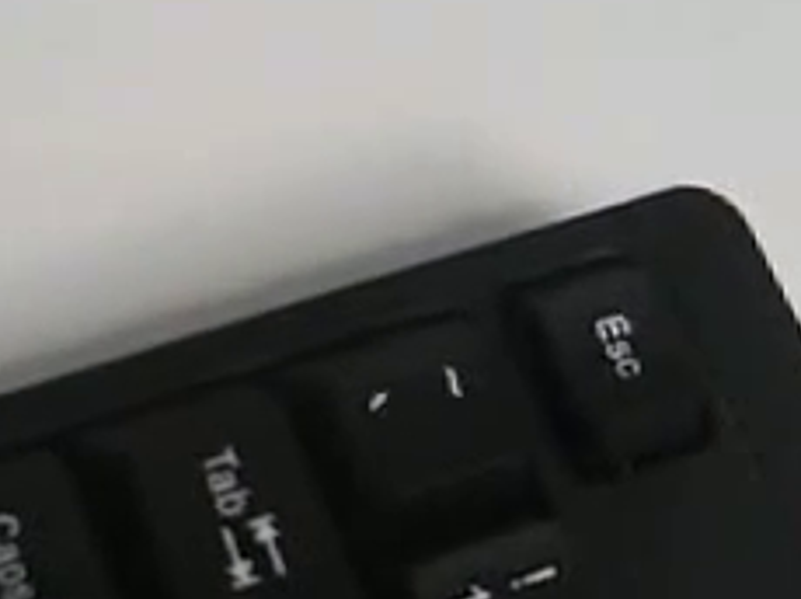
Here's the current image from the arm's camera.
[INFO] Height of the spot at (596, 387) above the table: 19 millimetres
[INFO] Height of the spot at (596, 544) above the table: 18 millimetres
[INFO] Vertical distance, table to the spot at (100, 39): 0 millimetres
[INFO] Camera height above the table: 152 millimetres
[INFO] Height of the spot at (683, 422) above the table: 18 millimetres
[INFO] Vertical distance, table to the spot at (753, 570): 18 millimetres
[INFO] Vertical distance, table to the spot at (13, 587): 17 millimetres
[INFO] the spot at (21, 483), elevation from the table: 17 millimetres
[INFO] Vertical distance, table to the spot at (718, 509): 18 millimetres
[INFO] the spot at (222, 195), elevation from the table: 0 millimetres
